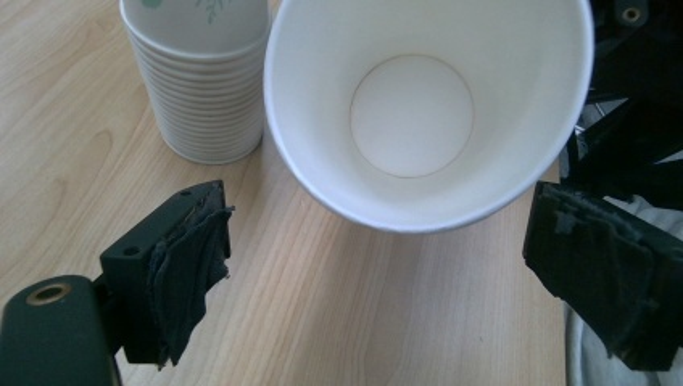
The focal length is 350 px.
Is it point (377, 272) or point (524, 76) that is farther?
point (377, 272)

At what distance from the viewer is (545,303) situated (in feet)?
0.83

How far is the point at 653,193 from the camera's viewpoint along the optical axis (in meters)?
0.33

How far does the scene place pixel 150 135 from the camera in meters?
0.24

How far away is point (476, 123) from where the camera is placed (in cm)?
12.2

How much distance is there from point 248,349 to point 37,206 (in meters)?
0.15

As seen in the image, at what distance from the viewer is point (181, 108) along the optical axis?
19.6cm

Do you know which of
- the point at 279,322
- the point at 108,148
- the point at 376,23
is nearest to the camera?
the point at 376,23

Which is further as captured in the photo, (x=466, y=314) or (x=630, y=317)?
(x=466, y=314)

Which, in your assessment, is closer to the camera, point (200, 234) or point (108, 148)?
point (200, 234)

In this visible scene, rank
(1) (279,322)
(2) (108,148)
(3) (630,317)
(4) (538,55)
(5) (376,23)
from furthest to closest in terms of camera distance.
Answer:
(2) (108,148) > (1) (279,322) > (5) (376,23) > (4) (538,55) > (3) (630,317)

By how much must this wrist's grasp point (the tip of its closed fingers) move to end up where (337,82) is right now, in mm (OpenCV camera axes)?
(-11, -40, 10)

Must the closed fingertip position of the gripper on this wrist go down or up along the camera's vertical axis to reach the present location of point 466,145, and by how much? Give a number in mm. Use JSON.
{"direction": "up", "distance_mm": 19}

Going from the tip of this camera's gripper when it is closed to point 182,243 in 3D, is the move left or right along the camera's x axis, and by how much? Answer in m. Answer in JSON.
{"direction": "left", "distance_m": 0.043}

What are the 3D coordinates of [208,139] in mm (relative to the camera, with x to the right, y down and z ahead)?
(-83, -34, 219)

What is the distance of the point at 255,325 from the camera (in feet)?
0.67

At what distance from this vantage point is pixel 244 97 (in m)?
0.20

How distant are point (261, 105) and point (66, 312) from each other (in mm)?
187

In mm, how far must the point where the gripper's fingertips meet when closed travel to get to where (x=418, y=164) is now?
32

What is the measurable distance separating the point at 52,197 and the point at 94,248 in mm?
44

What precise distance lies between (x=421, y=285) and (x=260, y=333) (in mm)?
109

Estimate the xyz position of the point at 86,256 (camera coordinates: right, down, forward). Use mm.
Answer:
(-146, 36, 199)

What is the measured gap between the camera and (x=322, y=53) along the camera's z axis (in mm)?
107

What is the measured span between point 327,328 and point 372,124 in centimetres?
13.4

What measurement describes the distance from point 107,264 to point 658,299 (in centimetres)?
10.1

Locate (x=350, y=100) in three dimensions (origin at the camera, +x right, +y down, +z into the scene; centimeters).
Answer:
(0.3, -3.5, 13.2)

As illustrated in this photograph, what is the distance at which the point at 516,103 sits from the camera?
0.10m
